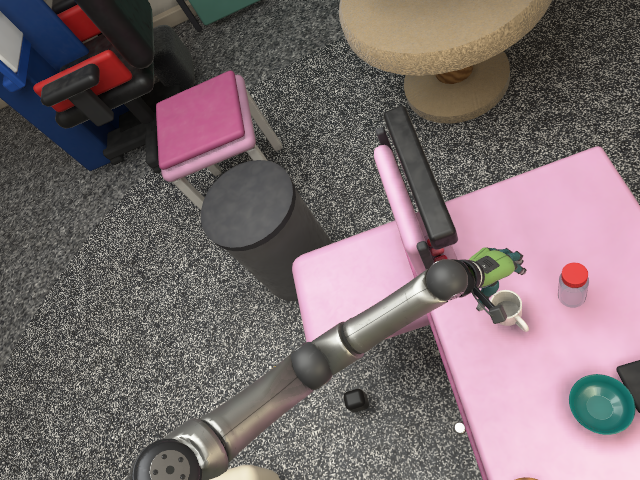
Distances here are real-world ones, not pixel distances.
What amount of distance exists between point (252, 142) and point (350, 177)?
0.571m

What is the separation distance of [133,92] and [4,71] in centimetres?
57.3

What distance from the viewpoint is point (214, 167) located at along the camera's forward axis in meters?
2.841

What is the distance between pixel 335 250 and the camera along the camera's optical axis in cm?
174.3

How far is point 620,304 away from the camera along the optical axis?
47.61 inches

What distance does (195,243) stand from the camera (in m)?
2.734

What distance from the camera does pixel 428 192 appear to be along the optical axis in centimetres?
120.8

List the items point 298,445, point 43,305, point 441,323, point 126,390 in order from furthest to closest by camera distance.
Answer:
point 43,305, point 126,390, point 298,445, point 441,323

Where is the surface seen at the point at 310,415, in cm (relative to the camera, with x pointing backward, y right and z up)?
(-211.8, -3.7, -68.9)

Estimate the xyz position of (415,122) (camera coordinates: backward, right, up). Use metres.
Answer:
(-2.616, 0.463, 0.570)

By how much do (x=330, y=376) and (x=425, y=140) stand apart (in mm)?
1717

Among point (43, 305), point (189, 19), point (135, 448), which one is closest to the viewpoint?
point (135, 448)

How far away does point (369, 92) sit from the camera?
2.810m

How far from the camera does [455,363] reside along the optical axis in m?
1.272

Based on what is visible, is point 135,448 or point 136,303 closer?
point 135,448

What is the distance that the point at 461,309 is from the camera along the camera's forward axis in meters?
1.327

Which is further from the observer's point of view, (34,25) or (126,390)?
(34,25)

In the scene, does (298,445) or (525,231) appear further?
(298,445)

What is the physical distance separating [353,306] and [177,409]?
1133mm

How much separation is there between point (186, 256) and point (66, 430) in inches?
37.81

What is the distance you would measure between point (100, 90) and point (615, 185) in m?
2.271

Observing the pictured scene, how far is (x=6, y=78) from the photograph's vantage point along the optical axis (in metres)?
2.599

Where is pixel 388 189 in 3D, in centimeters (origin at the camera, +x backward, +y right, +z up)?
(-134.1, 17.0, 12.5)
